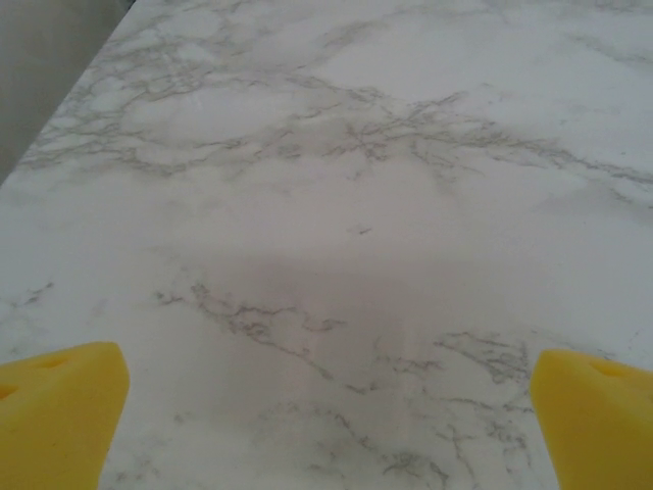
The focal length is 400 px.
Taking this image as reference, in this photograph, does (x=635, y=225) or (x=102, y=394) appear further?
(x=635, y=225)

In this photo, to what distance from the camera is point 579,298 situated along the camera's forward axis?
0.175 m

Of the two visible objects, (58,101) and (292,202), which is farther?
(58,101)

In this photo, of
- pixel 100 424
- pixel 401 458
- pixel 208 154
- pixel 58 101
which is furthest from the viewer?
pixel 58 101

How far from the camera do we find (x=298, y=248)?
8.14 inches

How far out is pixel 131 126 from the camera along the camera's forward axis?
27.5cm

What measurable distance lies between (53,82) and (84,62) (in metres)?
0.038

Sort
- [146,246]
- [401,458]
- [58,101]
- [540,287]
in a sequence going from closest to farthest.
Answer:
[401,458], [540,287], [146,246], [58,101]

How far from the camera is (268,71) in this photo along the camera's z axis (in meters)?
0.286

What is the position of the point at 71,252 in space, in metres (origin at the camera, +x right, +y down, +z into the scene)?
(-0.144, 0.005, 0.225)

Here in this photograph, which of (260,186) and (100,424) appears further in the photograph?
(260,186)

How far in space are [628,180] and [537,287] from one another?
0.082m

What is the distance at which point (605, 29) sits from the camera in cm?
26.2

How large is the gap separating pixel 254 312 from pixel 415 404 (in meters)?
0.083

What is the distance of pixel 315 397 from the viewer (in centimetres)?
16.8

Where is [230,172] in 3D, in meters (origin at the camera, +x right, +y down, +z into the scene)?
(-0.057, -0.044, 0.240)

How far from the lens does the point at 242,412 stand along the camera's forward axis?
0.554ft

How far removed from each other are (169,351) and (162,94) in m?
0.194

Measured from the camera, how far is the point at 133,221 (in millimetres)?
231

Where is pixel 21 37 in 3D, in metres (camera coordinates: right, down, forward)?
(-0.249, -0.170, 0.325)

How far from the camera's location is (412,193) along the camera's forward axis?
215 mm

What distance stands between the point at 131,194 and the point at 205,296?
92 mm

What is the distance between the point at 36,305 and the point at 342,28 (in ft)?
0.899
